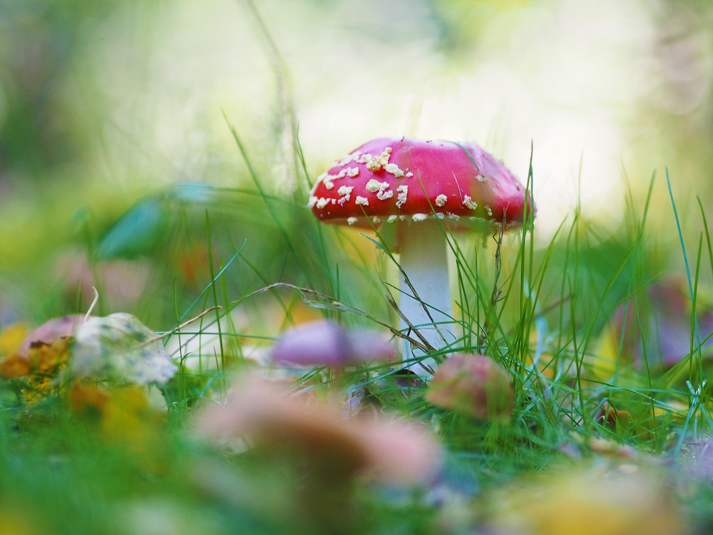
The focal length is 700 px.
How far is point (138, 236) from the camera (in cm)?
41.4
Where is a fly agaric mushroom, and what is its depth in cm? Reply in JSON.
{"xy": [422, 213], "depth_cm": 29.8}
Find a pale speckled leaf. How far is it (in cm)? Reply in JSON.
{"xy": [120, 351], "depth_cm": 25.4}
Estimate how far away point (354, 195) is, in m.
0.302
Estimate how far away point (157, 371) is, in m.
0.256
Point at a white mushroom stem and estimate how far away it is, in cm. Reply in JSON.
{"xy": [427, 289], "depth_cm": 34.5}
